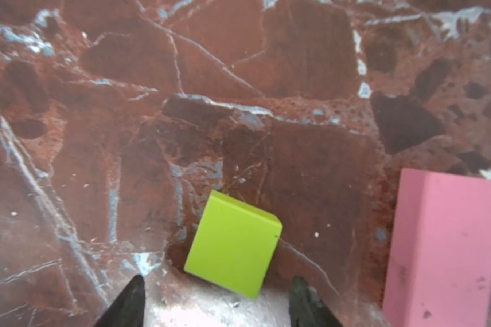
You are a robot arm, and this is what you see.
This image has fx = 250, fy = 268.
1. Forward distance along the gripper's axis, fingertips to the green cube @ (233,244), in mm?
8 mm.
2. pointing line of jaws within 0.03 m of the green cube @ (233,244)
Yes.
